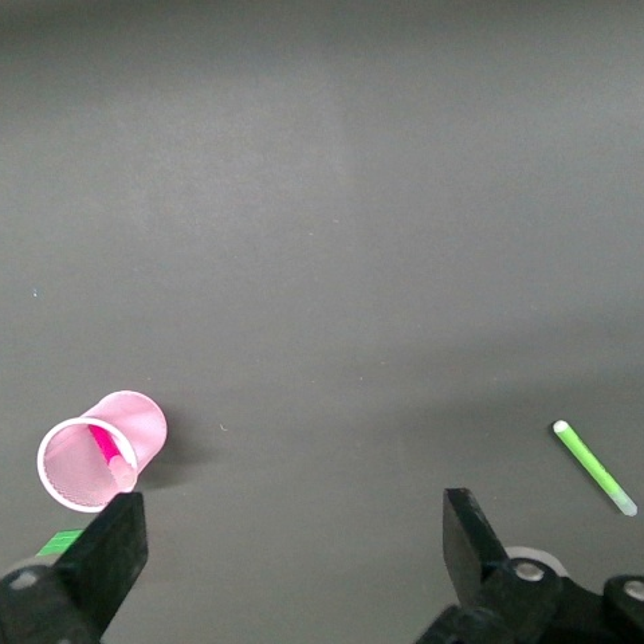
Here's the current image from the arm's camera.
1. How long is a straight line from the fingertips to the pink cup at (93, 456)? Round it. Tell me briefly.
Estimated at 43 cm.
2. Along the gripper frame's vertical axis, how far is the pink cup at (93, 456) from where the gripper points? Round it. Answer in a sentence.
Move 10 cm down.
